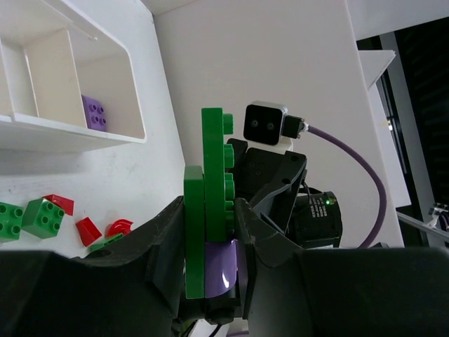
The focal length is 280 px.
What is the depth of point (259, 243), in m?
0.083
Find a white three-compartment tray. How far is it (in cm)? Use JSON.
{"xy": [59, 57], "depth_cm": 30.9}
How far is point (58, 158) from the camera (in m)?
0.344
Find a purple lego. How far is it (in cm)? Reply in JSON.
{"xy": [94, 111], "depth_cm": 36.3}
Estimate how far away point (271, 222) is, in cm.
23.2
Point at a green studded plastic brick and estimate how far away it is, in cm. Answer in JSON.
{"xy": [43, 217], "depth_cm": 28.0}
